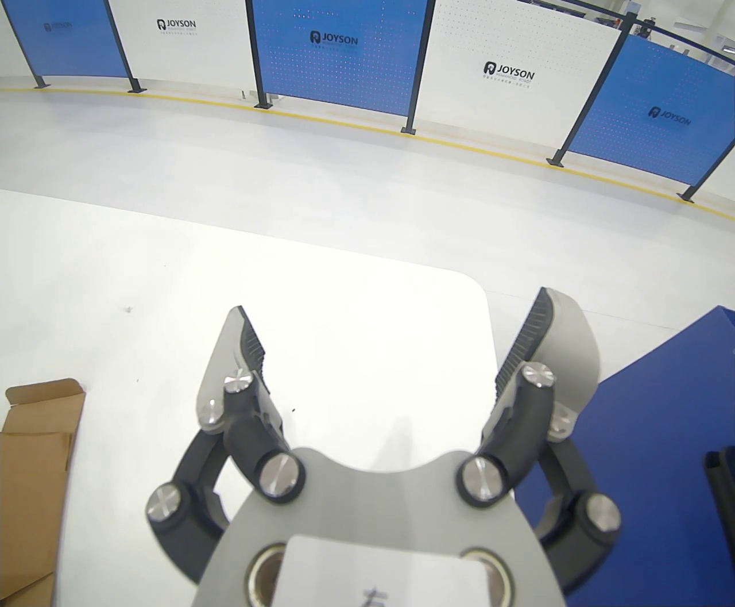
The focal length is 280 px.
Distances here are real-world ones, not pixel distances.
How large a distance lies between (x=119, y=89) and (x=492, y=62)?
391.2 cm

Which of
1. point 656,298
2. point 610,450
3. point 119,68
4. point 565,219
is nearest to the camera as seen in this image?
point 610,450

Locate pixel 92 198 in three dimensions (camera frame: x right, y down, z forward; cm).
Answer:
(-174.5, -53.2, 152.2)

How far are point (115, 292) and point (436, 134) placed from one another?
2.98 meters

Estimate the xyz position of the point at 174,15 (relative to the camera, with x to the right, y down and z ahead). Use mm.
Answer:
(-1801, -2402, 2156)

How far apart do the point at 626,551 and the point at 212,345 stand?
498mm

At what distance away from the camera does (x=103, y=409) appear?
0.823 ft

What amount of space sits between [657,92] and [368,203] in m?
2.56

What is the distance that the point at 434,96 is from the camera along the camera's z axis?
8.128 feet

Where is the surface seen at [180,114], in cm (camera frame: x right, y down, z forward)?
(-185.8, -162.1, 244.1)

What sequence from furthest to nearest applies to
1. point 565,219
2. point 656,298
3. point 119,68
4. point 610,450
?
point 119,68, point 565,219, point 656,298, point 610,450

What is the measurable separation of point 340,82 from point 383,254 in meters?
2.01

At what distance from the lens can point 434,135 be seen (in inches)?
107.35

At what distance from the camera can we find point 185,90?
8.787ft

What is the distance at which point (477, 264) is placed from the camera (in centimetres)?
156.3

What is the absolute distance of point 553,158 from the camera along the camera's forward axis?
2645mm

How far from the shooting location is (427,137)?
2.75m

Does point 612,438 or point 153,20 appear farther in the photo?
point 153,20

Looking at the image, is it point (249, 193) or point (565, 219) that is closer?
point (249, 193)

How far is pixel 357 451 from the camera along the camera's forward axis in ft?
0.87

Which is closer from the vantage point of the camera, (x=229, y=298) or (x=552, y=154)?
(x=229, y=298)

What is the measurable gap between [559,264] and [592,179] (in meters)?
1.62

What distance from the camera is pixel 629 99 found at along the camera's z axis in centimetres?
212.2
